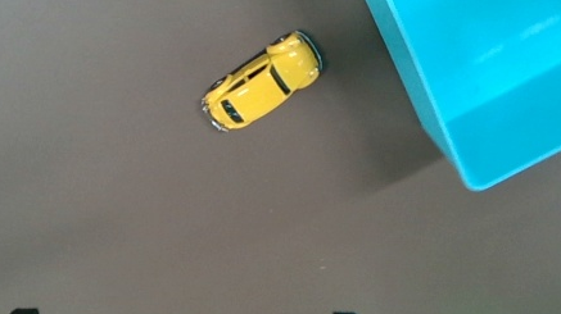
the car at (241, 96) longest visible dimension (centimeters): 11.5
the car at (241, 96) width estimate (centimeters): 4.8
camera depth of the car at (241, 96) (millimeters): 431
